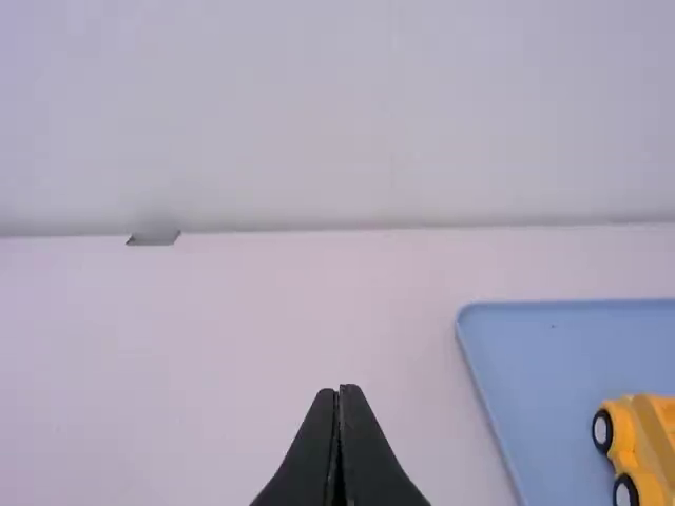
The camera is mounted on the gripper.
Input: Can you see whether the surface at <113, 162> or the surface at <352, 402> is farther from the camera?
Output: The surface at <113, 162>
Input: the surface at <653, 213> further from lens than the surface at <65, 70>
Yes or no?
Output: Yes
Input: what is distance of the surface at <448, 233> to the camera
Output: 56.7 cm
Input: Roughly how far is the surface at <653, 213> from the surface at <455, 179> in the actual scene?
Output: 30.8 cm
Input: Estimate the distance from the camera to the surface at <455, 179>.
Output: 57.0 cm
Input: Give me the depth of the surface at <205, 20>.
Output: 46.7 cm
